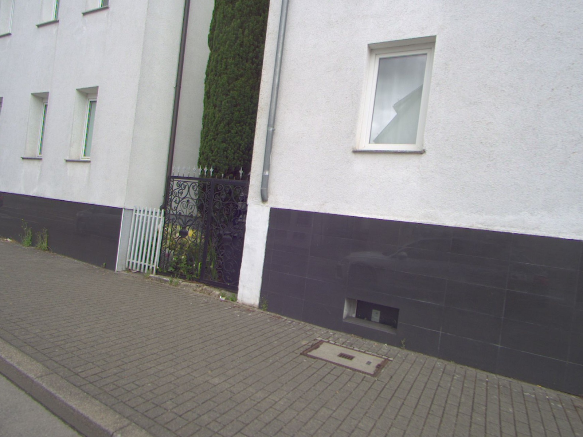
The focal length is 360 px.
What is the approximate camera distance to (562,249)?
364 cm

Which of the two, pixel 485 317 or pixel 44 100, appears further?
pixel 44 100

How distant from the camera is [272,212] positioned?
210 inches

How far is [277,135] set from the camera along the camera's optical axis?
5.43 metres

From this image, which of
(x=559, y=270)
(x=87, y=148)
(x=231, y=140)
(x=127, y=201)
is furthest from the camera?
(x=87, y=148)

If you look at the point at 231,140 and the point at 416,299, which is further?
the point at 231,140

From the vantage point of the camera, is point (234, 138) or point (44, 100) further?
point (44, 100)

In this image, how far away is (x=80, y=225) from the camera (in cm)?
742

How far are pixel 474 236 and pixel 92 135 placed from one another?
26.0ft

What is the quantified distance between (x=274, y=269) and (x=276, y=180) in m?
1.28

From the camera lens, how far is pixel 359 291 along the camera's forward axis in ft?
15.1

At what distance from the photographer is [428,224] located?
14.1 ft

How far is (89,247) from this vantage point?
7212 millimetres

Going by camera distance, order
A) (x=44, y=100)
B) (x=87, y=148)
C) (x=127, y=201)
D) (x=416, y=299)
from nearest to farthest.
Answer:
(x=416, y=299), (x=127, y=201), (x=87, y=148), (x=44, y=100)

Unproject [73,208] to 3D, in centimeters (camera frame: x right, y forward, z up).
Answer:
(-452, 754, 21)

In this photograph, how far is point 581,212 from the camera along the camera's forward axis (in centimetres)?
364

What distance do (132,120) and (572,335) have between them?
7.29 metres

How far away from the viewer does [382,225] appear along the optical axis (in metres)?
4.54

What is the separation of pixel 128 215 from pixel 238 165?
239cm

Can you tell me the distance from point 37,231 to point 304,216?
6.60m

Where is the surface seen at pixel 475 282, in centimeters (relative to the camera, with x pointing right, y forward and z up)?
(206, 399, -69)

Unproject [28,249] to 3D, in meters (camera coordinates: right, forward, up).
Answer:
(-5.83, 8.02, -0.66)

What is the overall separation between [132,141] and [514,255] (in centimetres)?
641
